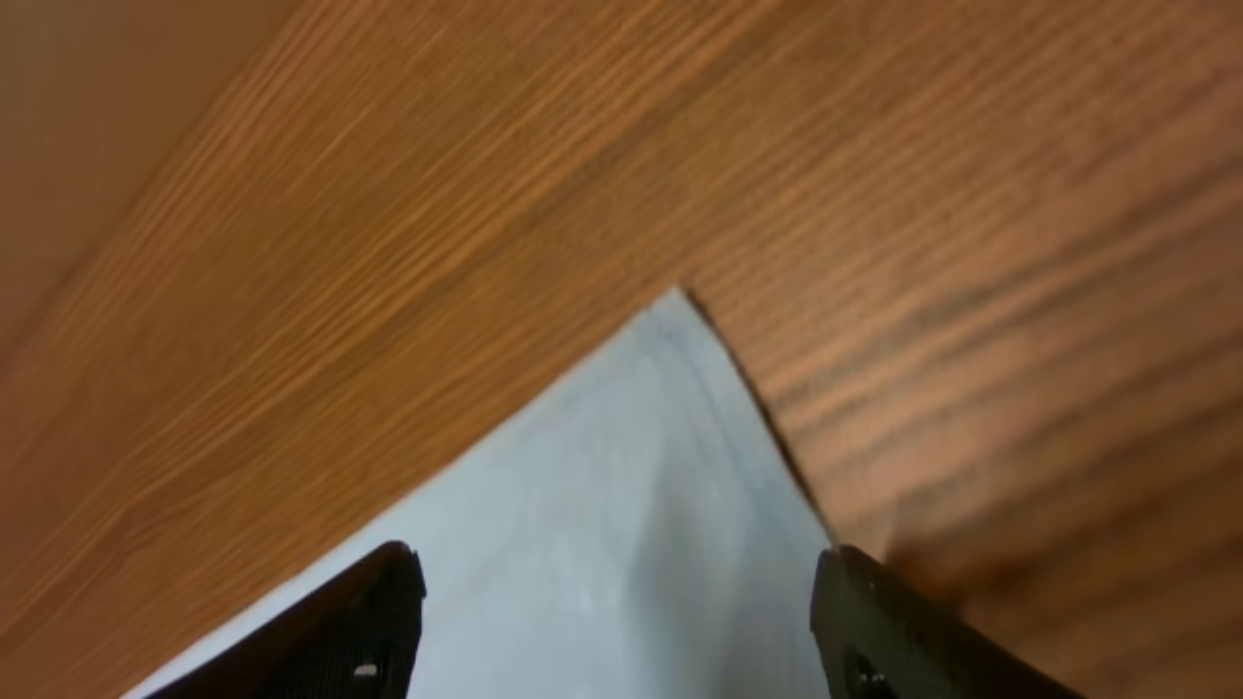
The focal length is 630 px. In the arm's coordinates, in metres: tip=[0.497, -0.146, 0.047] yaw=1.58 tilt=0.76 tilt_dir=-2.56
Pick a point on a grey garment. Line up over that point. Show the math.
Grey garment: at (614, 534)
Going straight down, the gripper lands at: (728, 542)
Error right in the picture ≈ -0.029 m
Error up in the picture ≈ 0.000 m
Picture right, in the arm's axes = (cos(yaw), sin(yaw)) = (cos(1.58), sin(1.58)) = (-0.009, 1.000)
Picture up, in the arm's axes = (-sin(yaw), cos(yaw)) = (-1.000, -0.009)
Move = error right × picture right + error up × picture up = -0.029 × (-0.009, 1.000) + 0.000 × (-1.000, -0.009) = (0.000, -0.029) m
Target = tip + move = (0.497, -0.146) + (0.000, -0.029) = (0.497, -0.175) m
Length of the move = √(0.000² + (-0.029)²) = 0.029 m
Already lined up (within 0.02 m)? 0.029 ≥ 0.02, so no
